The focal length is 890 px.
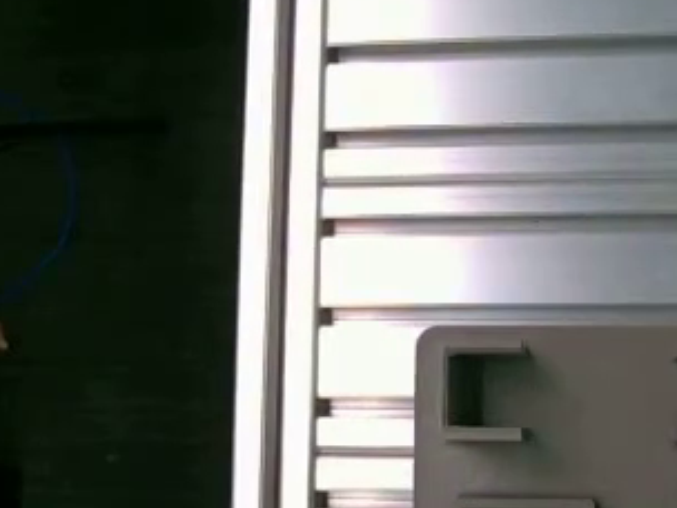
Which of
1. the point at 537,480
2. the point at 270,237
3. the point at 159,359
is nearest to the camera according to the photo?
the point at 537,480

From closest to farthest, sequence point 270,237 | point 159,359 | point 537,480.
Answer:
1. point 537,480
2. point 270,237
3. point 159,359

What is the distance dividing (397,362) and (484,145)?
104 millimetres

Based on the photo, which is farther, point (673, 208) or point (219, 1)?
point (219, 1)

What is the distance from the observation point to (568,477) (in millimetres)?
348

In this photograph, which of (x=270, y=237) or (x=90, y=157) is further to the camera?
(x=90, y=157)

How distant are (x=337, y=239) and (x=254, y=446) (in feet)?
0.325

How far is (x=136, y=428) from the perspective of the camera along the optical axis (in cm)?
139.9

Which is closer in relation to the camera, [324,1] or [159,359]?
[324,1]

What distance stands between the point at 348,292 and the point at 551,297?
0.299 feet

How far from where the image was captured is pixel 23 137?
1514 millimetres

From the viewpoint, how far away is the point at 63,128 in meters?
1.498

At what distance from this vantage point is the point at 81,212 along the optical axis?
1.475 m

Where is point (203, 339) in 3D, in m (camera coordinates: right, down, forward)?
(-0.201, 0.133, 1.395)

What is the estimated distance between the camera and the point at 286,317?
410 mm

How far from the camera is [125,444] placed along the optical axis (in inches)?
55.10

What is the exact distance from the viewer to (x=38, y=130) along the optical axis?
59.36 inches

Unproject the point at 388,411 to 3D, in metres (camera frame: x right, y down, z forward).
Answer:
(0.022, 0.070, 0.390)

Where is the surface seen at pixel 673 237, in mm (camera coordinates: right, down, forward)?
(143, -8, 364)

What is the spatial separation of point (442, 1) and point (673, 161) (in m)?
0.128

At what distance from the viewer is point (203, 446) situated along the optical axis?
136.9cm

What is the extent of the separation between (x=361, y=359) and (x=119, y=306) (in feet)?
3.592

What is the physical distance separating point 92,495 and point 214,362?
0.917ft
